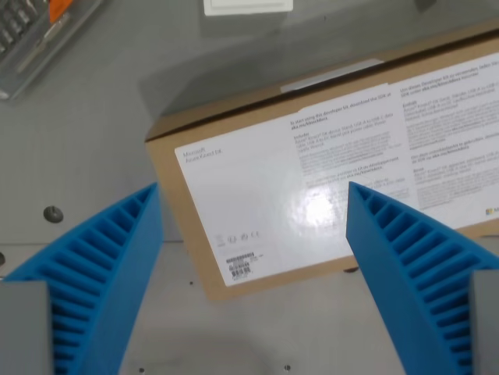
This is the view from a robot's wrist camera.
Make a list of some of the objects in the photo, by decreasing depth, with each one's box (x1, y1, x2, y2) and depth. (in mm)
clear plastic container: [0, 0, 104, 100], 354 mm
brown cardboard box: [147, 32, 499, 300], 344 mm

